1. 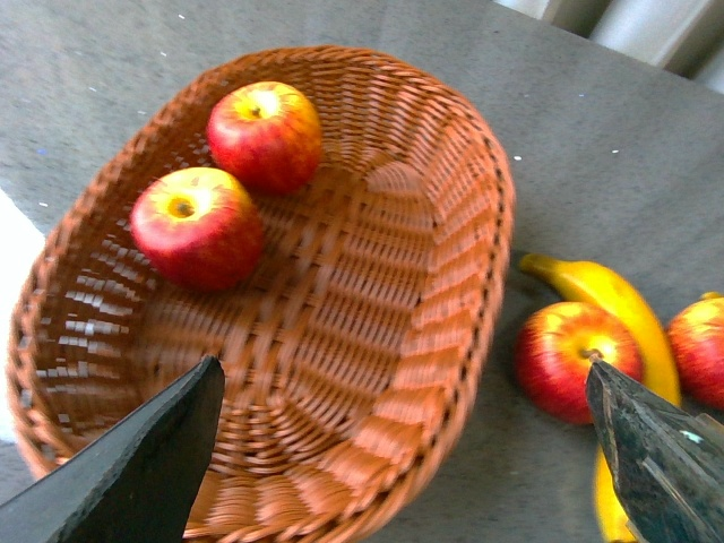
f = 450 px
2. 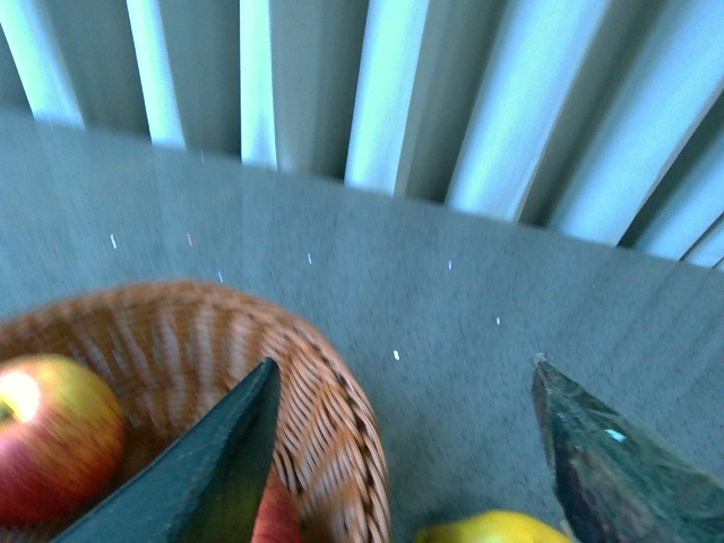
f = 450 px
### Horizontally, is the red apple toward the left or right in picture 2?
Left.

